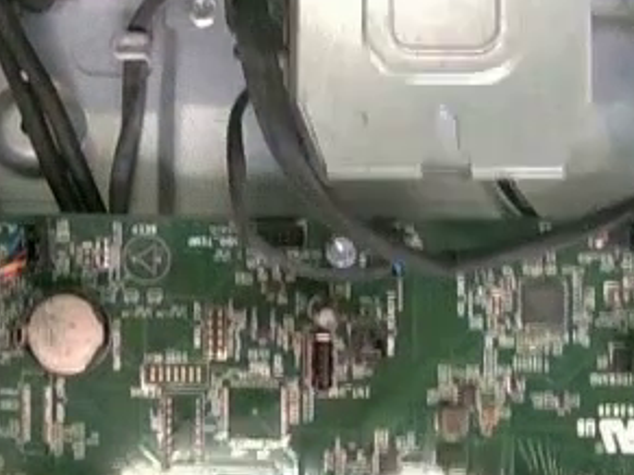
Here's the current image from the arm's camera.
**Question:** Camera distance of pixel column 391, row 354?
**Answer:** I'd say 22.9 centimeters.

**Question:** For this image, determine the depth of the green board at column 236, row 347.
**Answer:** Approximately 22.6 centimeters.

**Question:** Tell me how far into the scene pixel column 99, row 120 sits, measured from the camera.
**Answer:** It's roughly 23.6 centimeters from the lens.

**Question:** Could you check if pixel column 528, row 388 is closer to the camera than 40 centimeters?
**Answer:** Yes

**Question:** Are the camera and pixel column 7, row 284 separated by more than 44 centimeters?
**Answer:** No

